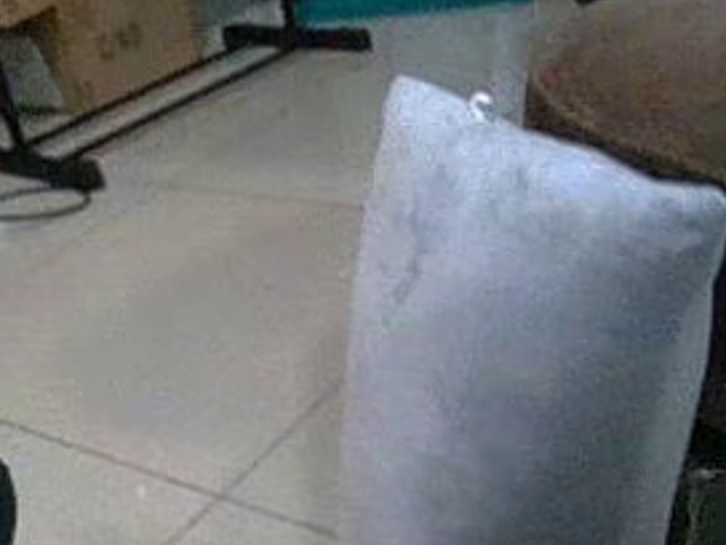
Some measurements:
Estimate the camera's range to pixel (x=676, y=337).

50.4 cm.

Say the depth of pixel (x=532, y=183).

54.1 cm.

Between pixel (x=652, y=271) and pixel (x=671, y=153), which is further from where the shot was taken?

Pixel (x=671, y=153).

From the camera, how far is pixel (x=505, y=527)?

56.4 cm.

